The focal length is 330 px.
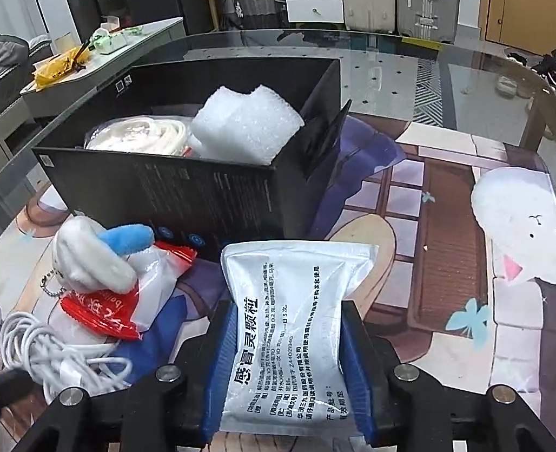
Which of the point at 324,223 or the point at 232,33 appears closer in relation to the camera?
the point at 324,223

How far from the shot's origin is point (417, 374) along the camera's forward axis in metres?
0.075

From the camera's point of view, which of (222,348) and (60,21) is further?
(60,21)

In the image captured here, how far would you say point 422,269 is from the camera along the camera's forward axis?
0.167 m

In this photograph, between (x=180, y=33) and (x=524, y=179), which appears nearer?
(x=524, y=179)

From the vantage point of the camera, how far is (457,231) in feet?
0.593

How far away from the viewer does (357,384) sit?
0.083 metres

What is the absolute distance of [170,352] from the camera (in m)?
0.153

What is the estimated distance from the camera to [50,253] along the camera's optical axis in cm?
21.0

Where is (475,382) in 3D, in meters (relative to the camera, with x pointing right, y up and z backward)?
(0.091, -0.073, -0.121)

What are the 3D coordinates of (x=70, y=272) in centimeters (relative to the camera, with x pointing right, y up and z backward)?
(-9.1, -2.0, -12.4)

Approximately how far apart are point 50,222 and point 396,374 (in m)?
0.277

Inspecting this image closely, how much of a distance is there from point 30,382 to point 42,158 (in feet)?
0.456

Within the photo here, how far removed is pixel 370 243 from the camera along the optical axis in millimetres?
184

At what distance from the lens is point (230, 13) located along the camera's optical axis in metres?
2.031

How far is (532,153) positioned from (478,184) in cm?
9.0

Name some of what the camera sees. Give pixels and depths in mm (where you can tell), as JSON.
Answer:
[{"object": "blue cap", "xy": [127, 240], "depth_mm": 136}, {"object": "black box", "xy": [183, 190], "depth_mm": 147}, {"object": "silver sachet", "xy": [296, 331], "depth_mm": 115}, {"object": "red packet", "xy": [101, 314], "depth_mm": 145}, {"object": "glass table", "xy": [513, 81]}, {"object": "coiled white cable", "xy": [54, 353]}]

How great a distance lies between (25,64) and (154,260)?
74.23 inches
